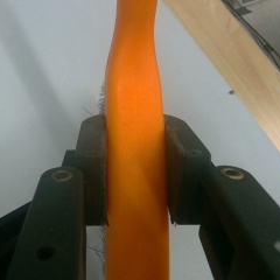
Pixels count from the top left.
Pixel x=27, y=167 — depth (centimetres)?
16.1
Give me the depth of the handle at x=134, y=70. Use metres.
0.080
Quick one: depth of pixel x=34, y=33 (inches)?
7.8
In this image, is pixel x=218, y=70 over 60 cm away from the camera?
no
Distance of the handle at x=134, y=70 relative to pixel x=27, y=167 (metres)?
0.116
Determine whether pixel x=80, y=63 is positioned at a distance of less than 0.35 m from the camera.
yes
